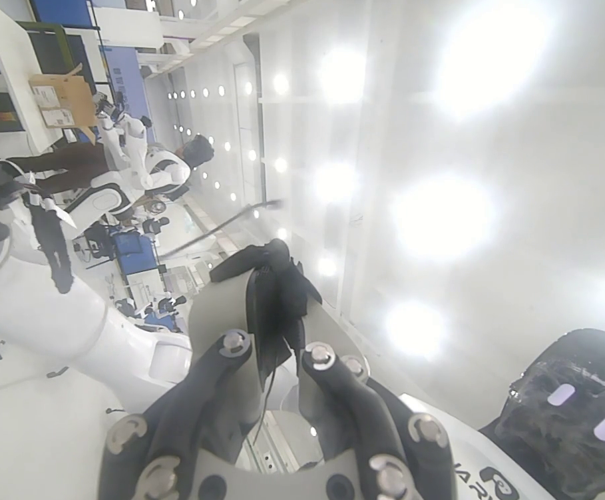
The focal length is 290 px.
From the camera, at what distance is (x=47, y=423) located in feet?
6.149

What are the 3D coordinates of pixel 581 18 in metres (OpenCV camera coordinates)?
(2.058, -1.690, 2.537)

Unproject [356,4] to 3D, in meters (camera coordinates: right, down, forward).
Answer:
(0.629, -2.941, 3.992)

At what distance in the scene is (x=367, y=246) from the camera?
447.1cm

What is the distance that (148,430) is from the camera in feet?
0.226

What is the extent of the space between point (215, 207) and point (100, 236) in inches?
136.78

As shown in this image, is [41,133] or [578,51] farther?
[578,51]

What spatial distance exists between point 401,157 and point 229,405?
4096 mm

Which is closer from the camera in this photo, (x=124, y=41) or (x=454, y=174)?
(x=454, y=174)

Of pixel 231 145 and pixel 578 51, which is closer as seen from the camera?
pixel 578 51

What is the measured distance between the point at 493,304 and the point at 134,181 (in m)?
3.662

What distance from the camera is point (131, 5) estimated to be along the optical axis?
547.0 centimetres

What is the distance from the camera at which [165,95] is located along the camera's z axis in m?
6.828

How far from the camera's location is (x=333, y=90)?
4.465 meters

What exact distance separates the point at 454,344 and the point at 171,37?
741.2cm

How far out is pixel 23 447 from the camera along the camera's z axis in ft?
5.084

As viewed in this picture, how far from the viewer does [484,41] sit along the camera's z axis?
301.2cm
